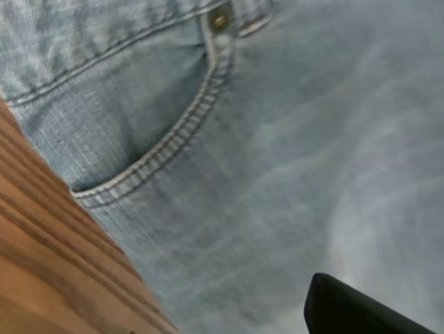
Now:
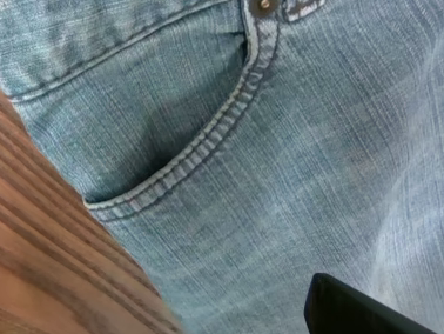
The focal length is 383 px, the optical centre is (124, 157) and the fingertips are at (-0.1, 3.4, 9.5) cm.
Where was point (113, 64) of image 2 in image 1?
[93, 72]
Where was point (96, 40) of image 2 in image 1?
[78, 53]
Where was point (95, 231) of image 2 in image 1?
[82, 219]
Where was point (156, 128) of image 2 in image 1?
[133, 127]
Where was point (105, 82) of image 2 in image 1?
[87, 88]
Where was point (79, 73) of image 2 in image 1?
[64, 80]
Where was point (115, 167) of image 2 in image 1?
[98, 160]
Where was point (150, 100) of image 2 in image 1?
[127, 103]
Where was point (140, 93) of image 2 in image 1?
[118, 97]
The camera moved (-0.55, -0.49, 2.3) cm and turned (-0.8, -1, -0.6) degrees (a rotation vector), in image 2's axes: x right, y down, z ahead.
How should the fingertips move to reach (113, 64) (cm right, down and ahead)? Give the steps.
Match in image 1: (93, 72)
Lens distortion: small
With the camera's turn undone = (93, 72) rotated by (0.8, 1, 0.6) degrees = (101, 66)
Shift in x = 101 − 113 = -12 px
Pixels from centre = 101 − 124 = -23 px
Depth = (focal length × move right − pixels from centre × move ahead) / shift = (383 × (-0.55) − (-23) × 2.3) / (-12) = (-210.65 − (-52.9)) / (-12) = -157.75 / (-12) = 13.1 cm
Right of the camera = (x − centre x) × depth / focal length = (113 − 124) × 13.1 / 383 = -0.4 cm
Down from the camera = (y − centre y) × depth / focal length = (64 − 157) × 13.1 / 383 = -3.2 cm
Offset = (right, down, depth) − fingertips = (-0.4, -3.2, 13.1) − (-0.1, 3.4, 9.5) = (-0.3, -6.6, 3.6) cm
If I closed now, would that point be between the fingertips? no
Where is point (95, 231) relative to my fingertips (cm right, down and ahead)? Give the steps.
Match in image 1: (82, 219)
Lens distortion: small
With the camera's turn undone = (82, 219) rotated by (0.8, 1, 0.6) degrees = (88, 213)
Shift in y = 213 − 231 = -18 px
Pixels from centre = 213 − 157 = 56 px
Depth = (focal length × move down − pixels from centre × move ahead) / shift = (383 × (-0.49) − 56 × 2.3) / (-18) = (-187.67 − 128.8) / (-18) = -316.47 / (-18) = 17.6 cm
Right of the camera = (x − centre x) × depth / focal length = (95 − 124) × 17.6 / 383 = -1.3 cm
Down from the camera = (y − centre y) × depth / focal length = (231 − 157) × 17.6 / 383 = 3.4 cm
Offset = (right, down, depth) − fingertips = (-1.3, 3.4, 17.6) − (-0.1, 3.4, 9.5) = (-1.2, 0.0, 8.1) cm
If I closed now, would that point be between the fingertips? no
